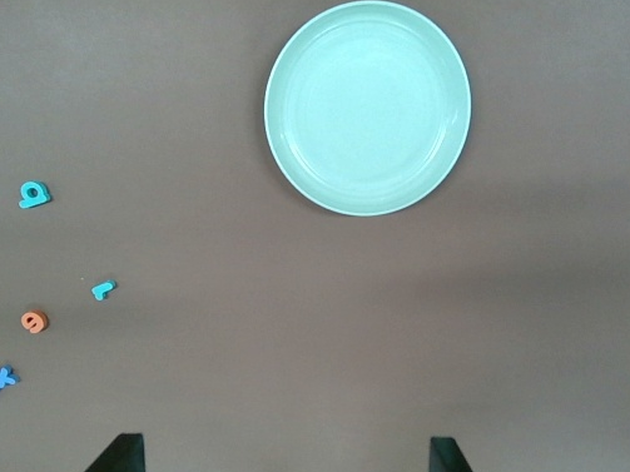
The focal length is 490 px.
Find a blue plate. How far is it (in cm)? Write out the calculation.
Location: (368, 94)
Edges: (367, 1), (367, 214)
Size in the image = 214 - 1 = 213 px
Real size ≈ 19.7 cm
Distance from the camera = focal length × real size / size in the image = 490 × 19.7 / 213 = 45.3 cm
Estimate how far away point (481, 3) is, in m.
0.453
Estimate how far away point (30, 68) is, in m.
0.475
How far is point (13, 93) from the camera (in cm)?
48.4
